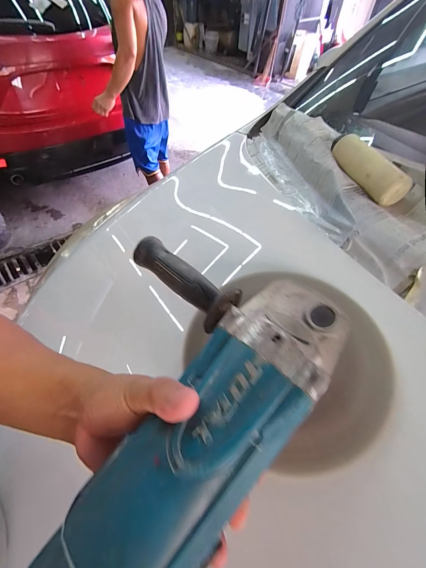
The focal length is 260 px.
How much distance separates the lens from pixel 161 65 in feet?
5.034

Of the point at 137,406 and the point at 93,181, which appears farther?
the point at 93,181

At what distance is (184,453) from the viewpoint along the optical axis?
0.151 m

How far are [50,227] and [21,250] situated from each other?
0.290 meters

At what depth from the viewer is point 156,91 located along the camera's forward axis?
1.629m

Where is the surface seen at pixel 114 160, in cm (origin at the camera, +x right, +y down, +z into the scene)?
(-80.0, -101.0, 213.2)

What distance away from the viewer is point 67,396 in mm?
228

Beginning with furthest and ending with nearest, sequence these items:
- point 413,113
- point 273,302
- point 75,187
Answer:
point 75,187 → point 413,113 → point 273,302

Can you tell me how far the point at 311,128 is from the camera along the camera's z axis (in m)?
0.560

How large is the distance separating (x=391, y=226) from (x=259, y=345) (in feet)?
1.085

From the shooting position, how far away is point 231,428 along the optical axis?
15.7 cm

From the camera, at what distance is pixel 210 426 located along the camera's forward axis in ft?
0.515

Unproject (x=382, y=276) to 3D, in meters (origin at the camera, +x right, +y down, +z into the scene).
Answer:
(0.239, -0.011, 0.366)

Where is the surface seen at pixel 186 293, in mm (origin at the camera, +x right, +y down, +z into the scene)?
(-26, 9, 256)

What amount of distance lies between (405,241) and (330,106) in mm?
1043

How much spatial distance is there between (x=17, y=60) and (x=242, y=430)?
8.142 ft

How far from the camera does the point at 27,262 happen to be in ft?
6.026

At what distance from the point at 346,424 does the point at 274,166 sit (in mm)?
497

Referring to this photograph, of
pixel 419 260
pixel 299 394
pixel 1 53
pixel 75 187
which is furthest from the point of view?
pixel 75 187

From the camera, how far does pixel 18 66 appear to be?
168.8 centimetres

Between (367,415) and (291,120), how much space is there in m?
0.621

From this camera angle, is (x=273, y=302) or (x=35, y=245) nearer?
(x=273, y=302)

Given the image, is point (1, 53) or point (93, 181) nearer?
point (1, 53)
